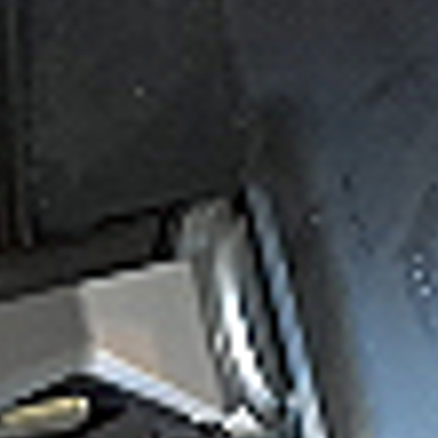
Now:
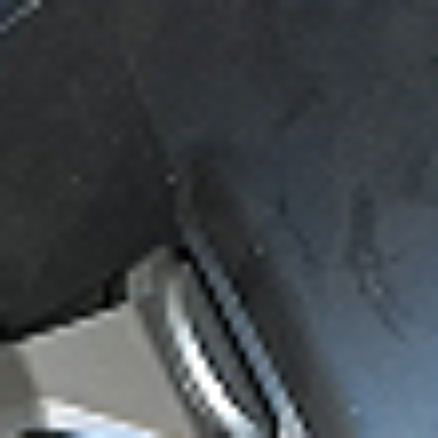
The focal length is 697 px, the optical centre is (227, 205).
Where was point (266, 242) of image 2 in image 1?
[323, 215]
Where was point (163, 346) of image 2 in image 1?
[207, 306]
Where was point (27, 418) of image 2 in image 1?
[74, 363]
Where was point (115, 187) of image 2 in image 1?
[179, 113]
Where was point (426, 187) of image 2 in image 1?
out of view
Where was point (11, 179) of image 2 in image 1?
[73, 75]
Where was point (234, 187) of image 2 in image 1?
[305, 149]
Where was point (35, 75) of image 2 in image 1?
out of view
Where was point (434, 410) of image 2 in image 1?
out of view
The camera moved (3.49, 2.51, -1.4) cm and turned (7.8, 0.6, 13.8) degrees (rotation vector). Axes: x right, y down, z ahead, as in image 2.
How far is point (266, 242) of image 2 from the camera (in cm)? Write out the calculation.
In image 1: (323, 215)
Lens distortion: small
Corrected for the turn = (323, 215) rotated by (-7.8, -0.6, -13.8) degrees = (328, 287)
Disparity in x = 328 − 266 = 62 px
Pixels from centre = 328 − 227 = 101 px
Depth = (focal length × move right − pixels from centre × move ahead) ÷ disparity = (697 × 3.49 − 101 × (-1.4)) ÷ 62 = (2432.53 − (-141.4)) ÷ 62 = 2573.93 ÷ 62 = 41.5 cm
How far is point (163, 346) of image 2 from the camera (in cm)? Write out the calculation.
In image 1: (207, 306)
Lens distortion: small
Corrected for the turn = (207, 306) rotated by (-7.8, -0.6, -13.8) degrees = (236, 407)
Disparity in x = 236 − 163 = 73 px
Pixels from centre = 236 − 227 = 9 px
Depth = (focal length × move right − pixels from centre × move ahead) ÷ disparity = (697 × 3.49 − 9 × (-1.4)) ÷ 73 = (2432.53 − (-12.6)) ÷ 73 = 2445.13 ÷ 73 = 33.5 cm
